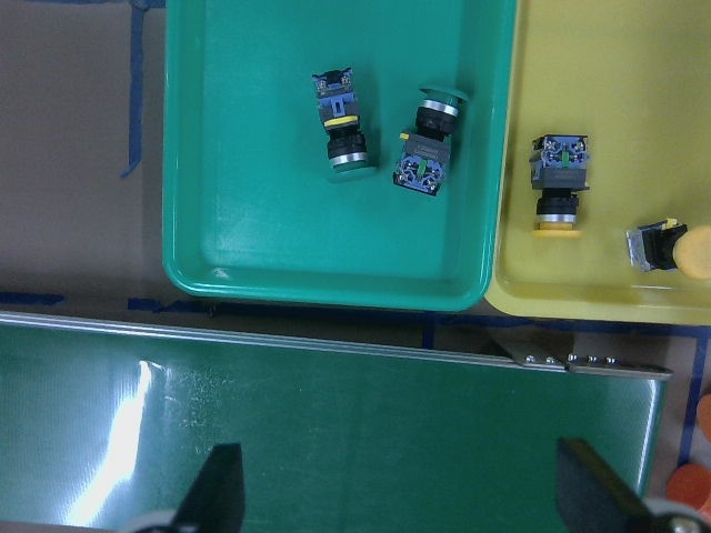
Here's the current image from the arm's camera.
is pixel <301, 374> behind pixel <607, 351> depth-wise
(Y/N)
Answer:
N.
Depth to pixel <527, 480>, please. In centimetres, please. Tell me briefly.
Answer:
Depth: 37.6 cm.
Can you tell how far pixel <677, 79> is from the camera in centimetres? Tell me briefly.
Answer:
Maybe 40.6 cm.
